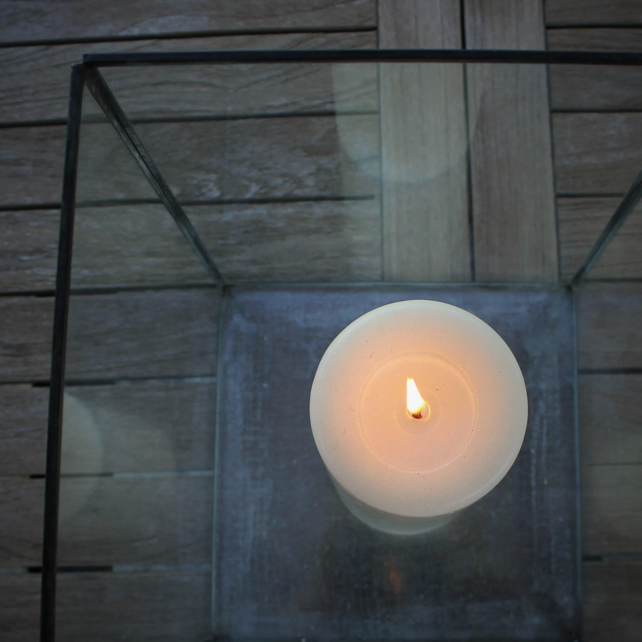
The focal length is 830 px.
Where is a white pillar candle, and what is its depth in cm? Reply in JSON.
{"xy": [445, 425], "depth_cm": 30.4}
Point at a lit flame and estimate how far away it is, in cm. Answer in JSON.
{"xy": [413, 399], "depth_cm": 29.9}
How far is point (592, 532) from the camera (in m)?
0.356
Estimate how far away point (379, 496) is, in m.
0.295
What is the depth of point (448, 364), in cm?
30.7
